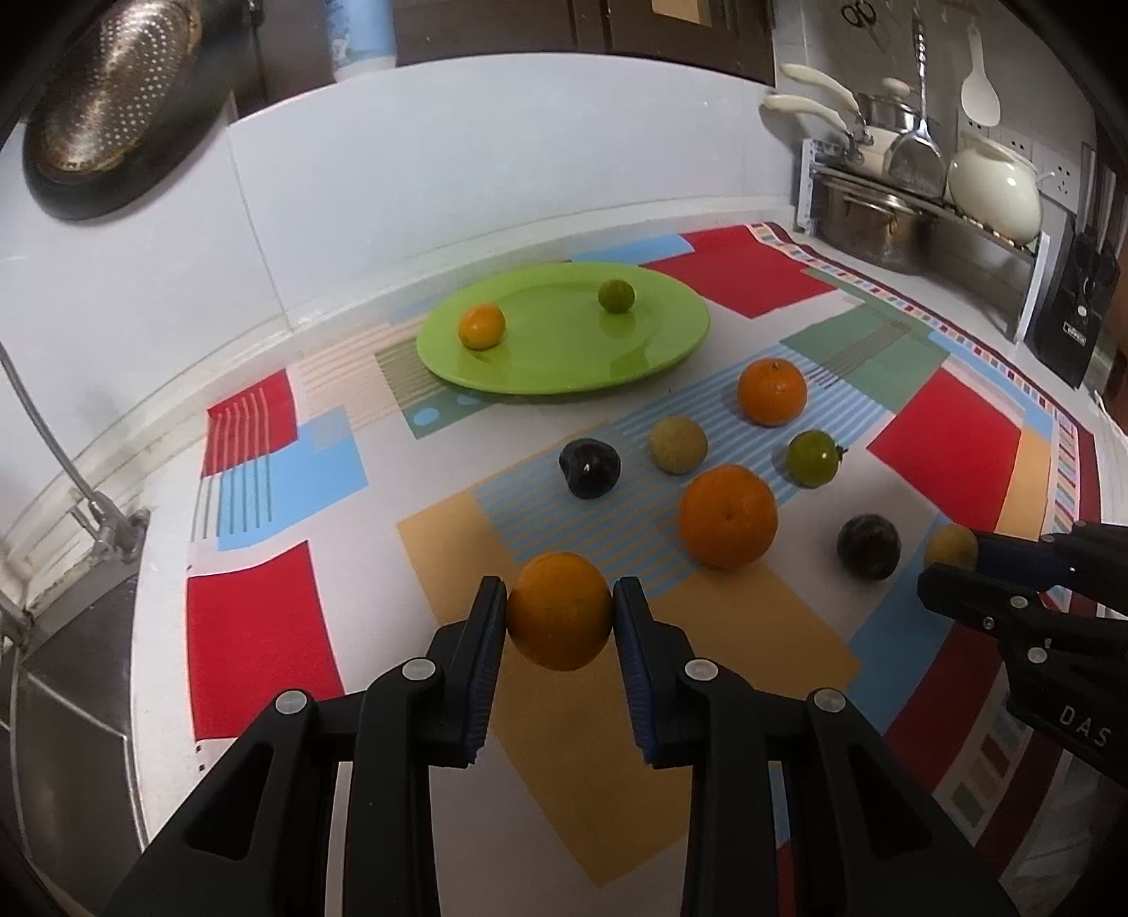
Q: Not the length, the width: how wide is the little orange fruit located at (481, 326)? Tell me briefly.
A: roughly 3.6 cm
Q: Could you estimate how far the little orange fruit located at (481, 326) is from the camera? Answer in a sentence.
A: I'd say 28.9 cm.
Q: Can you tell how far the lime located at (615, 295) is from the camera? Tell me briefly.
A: Close to 31.7 cm.
